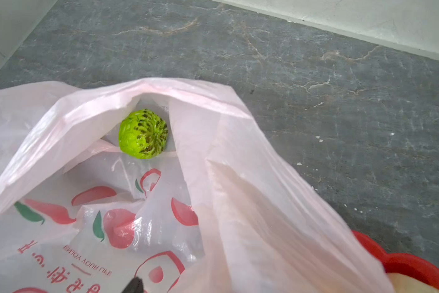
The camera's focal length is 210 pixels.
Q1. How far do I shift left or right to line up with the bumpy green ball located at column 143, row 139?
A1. left 7.9 cm

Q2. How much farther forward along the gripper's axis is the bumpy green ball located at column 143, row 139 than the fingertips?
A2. approximately 22.6 cm

